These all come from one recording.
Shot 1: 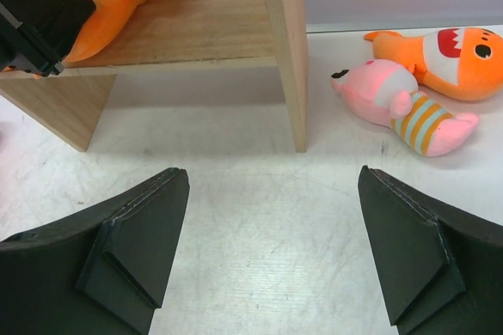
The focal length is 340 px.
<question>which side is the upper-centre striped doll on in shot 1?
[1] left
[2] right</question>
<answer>2</answer>
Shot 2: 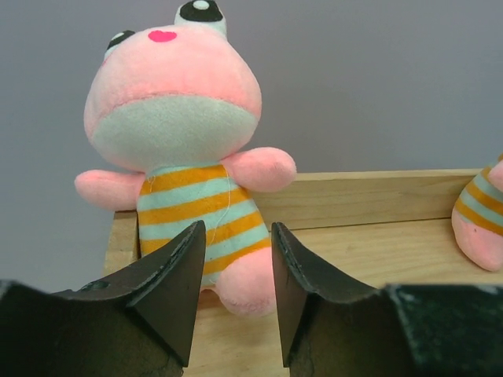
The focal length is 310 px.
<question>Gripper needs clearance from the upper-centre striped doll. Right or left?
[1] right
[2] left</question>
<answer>1</answer>
